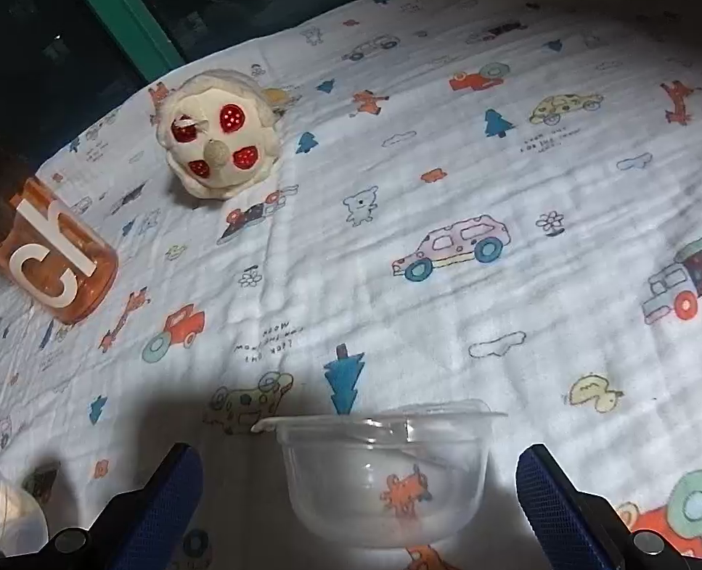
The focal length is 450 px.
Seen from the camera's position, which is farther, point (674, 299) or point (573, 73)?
point (573, 73)

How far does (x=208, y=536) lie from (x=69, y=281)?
0.22m

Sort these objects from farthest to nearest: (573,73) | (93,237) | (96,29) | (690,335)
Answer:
1. (96,29)
2. (93,237)
3. (573,73)
4. (690,335)

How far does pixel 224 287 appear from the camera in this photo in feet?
0.79

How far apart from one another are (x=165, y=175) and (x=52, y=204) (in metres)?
0.14

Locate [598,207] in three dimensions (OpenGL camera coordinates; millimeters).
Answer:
(107, 36, -172)

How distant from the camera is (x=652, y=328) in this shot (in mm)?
132

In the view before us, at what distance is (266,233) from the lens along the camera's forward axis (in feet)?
0.84

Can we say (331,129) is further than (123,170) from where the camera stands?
No

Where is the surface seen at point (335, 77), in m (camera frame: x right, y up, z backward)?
(-0.014, 0.182, -0.363)

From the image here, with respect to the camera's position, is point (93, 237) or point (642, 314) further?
point (93, 237)

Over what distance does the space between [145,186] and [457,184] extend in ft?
1.03

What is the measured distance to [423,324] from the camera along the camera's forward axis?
17.3cm

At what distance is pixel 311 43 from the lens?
0.40 metres

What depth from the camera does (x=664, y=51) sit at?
22.4 cm

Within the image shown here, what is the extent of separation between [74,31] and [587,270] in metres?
0.51

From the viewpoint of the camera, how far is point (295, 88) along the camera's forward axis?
1.247 feet

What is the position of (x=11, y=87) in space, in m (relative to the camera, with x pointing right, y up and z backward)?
(-0.386, 0.238, -0.365)

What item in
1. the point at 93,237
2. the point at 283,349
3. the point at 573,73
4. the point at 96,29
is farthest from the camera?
the point at 96,29

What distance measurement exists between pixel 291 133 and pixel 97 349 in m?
0.20

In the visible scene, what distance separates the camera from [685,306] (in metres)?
0.13

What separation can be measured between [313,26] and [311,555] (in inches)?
18.02

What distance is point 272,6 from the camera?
0.41m
